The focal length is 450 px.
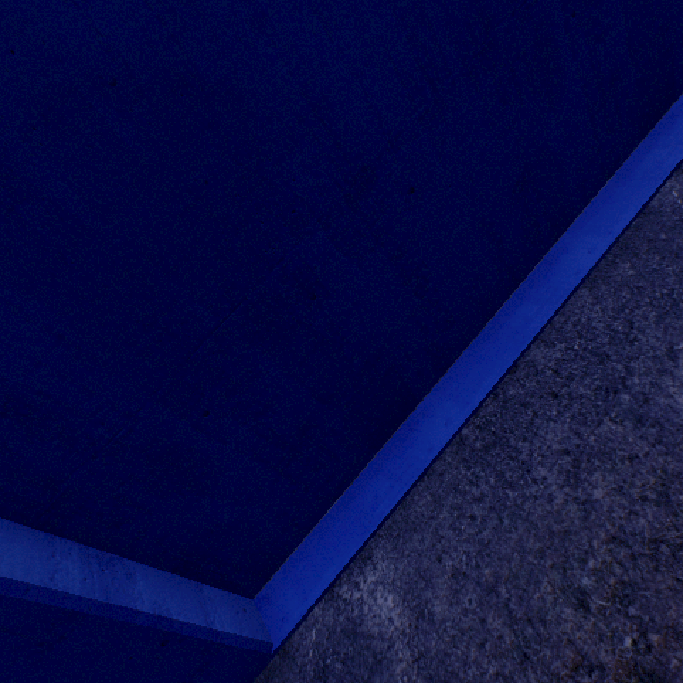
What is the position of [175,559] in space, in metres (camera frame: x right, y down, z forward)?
(-1.17, 1.56, 3.26)

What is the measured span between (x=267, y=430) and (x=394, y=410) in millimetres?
1139

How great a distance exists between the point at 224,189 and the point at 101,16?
0.84m

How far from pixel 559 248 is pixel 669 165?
120cm

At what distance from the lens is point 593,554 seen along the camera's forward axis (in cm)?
249

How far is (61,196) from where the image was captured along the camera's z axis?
7.71 ft

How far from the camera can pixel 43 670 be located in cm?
249

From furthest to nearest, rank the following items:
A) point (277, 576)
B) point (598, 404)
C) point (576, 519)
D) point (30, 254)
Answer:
point (277, 576) → point (598, 404) → point (576, 519) → point (30, 254)

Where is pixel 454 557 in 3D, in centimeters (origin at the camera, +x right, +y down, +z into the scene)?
(79, 150, 298)

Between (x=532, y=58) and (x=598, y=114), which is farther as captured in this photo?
(x=598, y=114)

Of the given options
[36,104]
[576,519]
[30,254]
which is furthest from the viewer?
[576,519]

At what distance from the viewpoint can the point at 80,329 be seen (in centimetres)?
255

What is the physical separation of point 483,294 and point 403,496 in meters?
1.88

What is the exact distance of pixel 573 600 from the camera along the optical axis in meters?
2.41

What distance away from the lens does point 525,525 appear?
2.83m

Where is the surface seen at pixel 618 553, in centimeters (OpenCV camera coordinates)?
(162, 124, 241)

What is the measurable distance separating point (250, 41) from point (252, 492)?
2.82m

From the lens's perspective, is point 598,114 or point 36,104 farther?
point 598,114

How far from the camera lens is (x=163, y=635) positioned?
279 centimetres

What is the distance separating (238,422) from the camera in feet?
10.4

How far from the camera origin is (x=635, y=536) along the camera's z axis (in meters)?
2.41

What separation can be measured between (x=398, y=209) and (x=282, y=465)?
2077 mm
